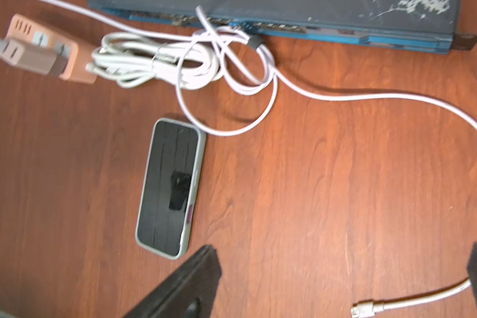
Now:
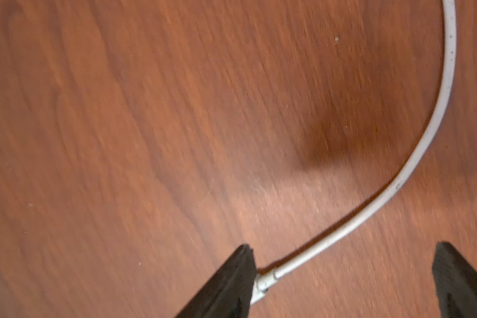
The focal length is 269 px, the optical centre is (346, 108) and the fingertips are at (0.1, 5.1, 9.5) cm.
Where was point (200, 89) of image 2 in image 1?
[382, 201]
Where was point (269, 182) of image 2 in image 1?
[396, 256]
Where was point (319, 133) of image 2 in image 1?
[429, 243]
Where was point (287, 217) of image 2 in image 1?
[399, 278]
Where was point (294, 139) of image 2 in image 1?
[416, 241]
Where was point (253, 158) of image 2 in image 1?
[394, 241]
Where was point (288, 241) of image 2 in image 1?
[394, 292]
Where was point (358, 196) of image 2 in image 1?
[439, 284]
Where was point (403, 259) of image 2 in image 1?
out of view
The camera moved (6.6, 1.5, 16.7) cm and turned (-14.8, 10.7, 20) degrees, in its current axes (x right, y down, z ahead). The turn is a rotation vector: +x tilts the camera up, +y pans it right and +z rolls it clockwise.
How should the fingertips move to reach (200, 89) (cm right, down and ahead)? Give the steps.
In image 1: (382, 201)
Lens distortion: small
With the camera's turn undone = (382, 201) rotated by (14.8, -10.7, -20) degrees = (348, 120)
Disparity in x = 348 - 200 = 148 px
Pixels from centre = 348 - 346 = 2 px
Depth = (focal length * move right - pixels from centre * move ahead) / disparity = (269 * 6.6 - 2 * 16.7) / 148 = (1775.4 - 33.4) / 148 = 1742 / 148 = 11.8 cm
Right of the camera = (x - centre x) * depth / focal length = (200 - 346) * 11.8 / 269 = -6.4 cm
Down from the camera = (y - centre y) * depth / focal length = (89 - 108) * 11.8 / 269 = -0.8 cm
Offset = (right, down, depth) - fingertips = (-6.4, -0.8, 11.8) - (0.1, 5.1, 9.5) = (-6.5, -5.9, 2.3) cm
Would closing now pinch that exact spot? no
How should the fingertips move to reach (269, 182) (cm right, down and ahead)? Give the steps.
In image 1: (396, 256)
Lens distortion: small
With the camera's turn undone = (396, 256) rotated by (14.8, -10.7, -20) degrees = (374, 159)
Disparity in x = 374 - 269 = 105 px
Pixels from centre = 374 - 346 = 28 px
Depth = (focal length * move right - pixels from centre * move ahead) / disparity = (269 * 6.6 - 28 * 16.7) / 105 = (1775.4 - 467.6) / 105 = 1307.8 / 105 = 12.5 cm
Right of the camera ~ -3.6 cm
Down from the camera ~ 3.2 cm
Offset = (right, down, depth) - fingertips = (-3.6, 3.2, 12.5) - (0.1, 5.1, 9.5) = (-3.7, -1.9, 3.0) cm
Would closing now pinch that exact spot? no
